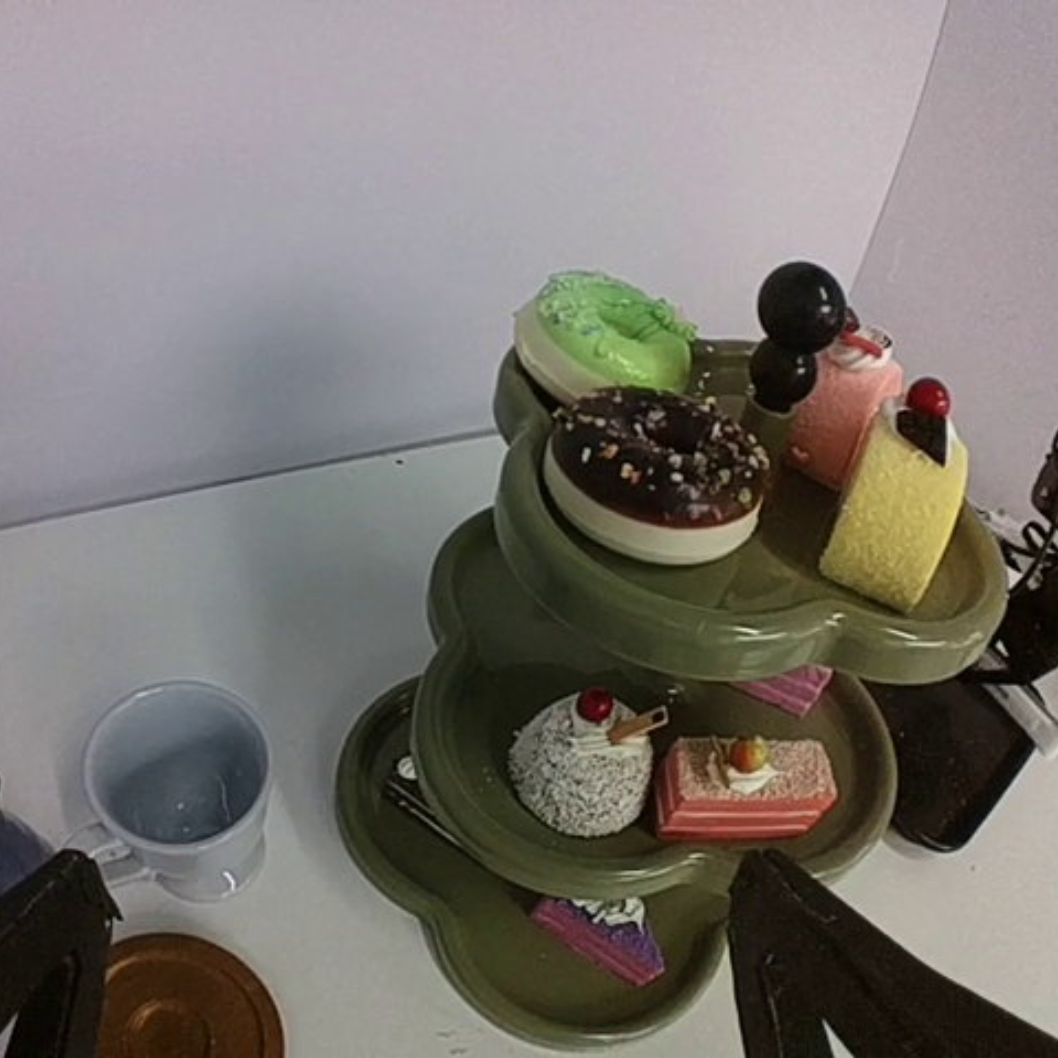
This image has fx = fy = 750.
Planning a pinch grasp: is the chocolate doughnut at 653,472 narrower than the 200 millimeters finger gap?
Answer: Yep
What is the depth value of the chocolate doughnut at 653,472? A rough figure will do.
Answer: Approx. 20 centimeters
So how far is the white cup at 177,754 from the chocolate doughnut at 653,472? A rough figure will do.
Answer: Approx. 27 centimeters
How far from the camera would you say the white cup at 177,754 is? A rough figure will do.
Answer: Approx. 34 centimeters
